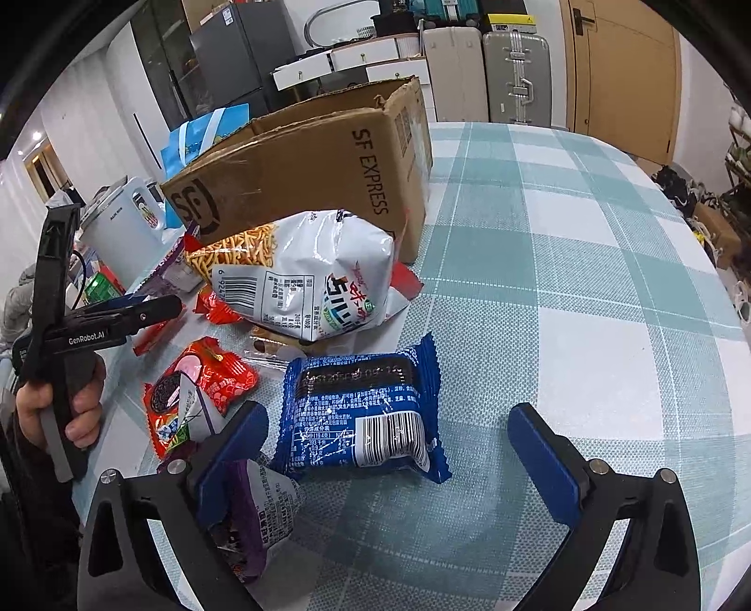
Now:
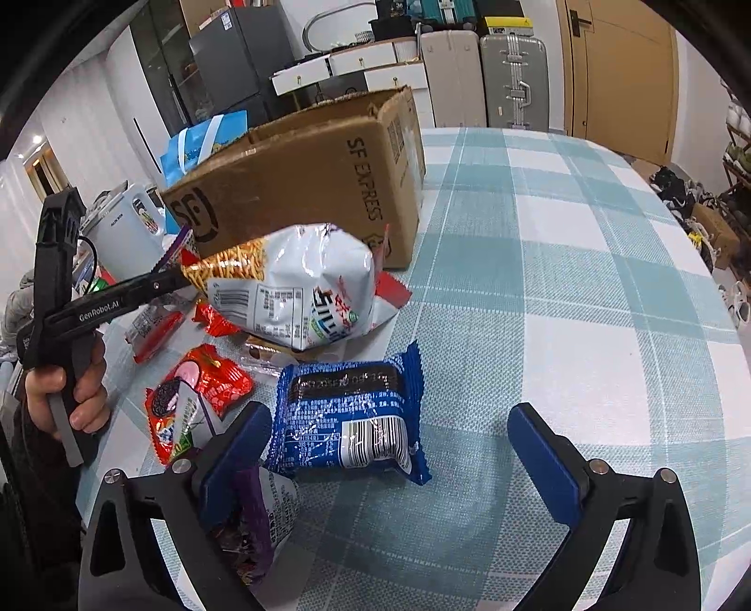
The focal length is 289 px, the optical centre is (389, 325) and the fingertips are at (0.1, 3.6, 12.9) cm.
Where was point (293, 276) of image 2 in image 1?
[305, 263]
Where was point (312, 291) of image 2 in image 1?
[325, 278]
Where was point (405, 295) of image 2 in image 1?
[416, 286]
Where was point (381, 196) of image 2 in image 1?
[387, 189]
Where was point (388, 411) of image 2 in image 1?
[405, 407]
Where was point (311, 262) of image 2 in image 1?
[323, 249]
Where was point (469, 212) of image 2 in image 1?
[478, 205]
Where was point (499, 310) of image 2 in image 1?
[512, 303]
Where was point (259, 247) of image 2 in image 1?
[268, 233]
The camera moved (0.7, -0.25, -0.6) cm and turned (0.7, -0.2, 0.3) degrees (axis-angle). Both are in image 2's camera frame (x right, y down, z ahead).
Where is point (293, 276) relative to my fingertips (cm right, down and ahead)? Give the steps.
Same point in image 1: (305, 263)
Lens distortion: small
Without the rotation = (305, 263) rotated by (-0.7, 0.2, -0.3) degrees = (306, 267)
Shift in x = 306 − 293 = 13 px
Pixels from centre = 306 − 389 = -83 px
Depth = (focal length × move right − pixels from centre × move ahead) / shift = (289 × 0.7 − (-83) × (-0.6)) / 13 = (202.3 − 49.8) / 13 = 152.5 / 13 = 11.7 cm
Right of the camera ≈ -4.1 cm
Down from the camera ≈ -2.1 cm
From the fingertips = (right, down, depth) − fingertips = (-4.1, -2.1, 11.7) − (0.1, 3.6, 12.9) = (-4.2, -5.7, -1.2) cm
If I closed now, would that point be between the fingertips? no
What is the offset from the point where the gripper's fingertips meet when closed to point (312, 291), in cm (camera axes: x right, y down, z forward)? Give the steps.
Same point in image 1: (325, 278)
Lens distortion: small
Without the rotation = (325, 278) rotated by (-0.7, 0.2, -0.3) degrees = (326, 282)
Shift in x = 326 − 312 = 14 px
Pixels from centre = 326 − 389 = -63 px
Depth = (focal length × move right − pixels from centre × move ahead) / shift = (289 × 0.7 − (-63) × (-0.6)) / 14 = (202.3 − 37.8) / 14 = 164.5 / 14 = 11.8 cm
Right of the camera = (x − centre x) × depth / focal length = (312 − 389) × 11.8 / 289 = -3.1 cm
Down from the camera = (y − centre y) × depth / focal length = (291 − 325) × 11.8 / 289 = -1.4 cm
From the fingertips = (right, down, depth) − fingertips = (-3.1, -1.4, 11.8) − (0.1, 3.6, 12.9) = (-3.2, -5.0, -1.1) cm
If I closed now, would that point be between the fingertips? no
